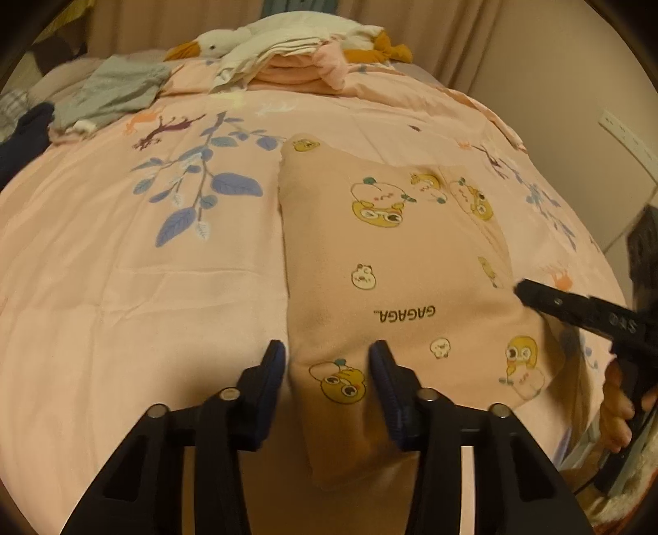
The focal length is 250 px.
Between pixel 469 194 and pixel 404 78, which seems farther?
pixel 404 78

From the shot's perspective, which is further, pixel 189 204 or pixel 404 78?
pixel 404 78

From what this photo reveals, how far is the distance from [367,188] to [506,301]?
0.404 feet

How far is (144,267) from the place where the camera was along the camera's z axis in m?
0.129

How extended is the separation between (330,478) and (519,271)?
24.3cm

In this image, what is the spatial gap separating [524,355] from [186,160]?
0.335 metres

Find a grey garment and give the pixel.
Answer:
[111,91]

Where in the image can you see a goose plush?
[214, 43]

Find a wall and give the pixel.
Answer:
(576,82)

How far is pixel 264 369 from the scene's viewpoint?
9.0 centimetres

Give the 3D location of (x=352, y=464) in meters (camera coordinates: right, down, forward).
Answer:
(0.009, 0.073, 0.082)

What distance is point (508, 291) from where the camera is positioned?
0.486ft

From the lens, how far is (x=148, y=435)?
49 mm

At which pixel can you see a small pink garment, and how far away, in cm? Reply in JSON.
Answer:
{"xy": [391, 264], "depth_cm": 13.2}

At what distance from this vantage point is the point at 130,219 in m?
0.150

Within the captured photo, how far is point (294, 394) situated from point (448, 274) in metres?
0.105

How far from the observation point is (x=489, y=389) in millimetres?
111

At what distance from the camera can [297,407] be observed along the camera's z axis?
10.1 centimetres

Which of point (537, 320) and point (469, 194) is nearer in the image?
point (537, 320)

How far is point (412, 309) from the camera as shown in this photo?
0.124 metres

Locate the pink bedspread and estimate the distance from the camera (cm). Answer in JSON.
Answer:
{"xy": [123, 288], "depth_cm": 11.7}

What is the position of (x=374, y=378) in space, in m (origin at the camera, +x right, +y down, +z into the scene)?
(0.018, 0.038, 0.095)
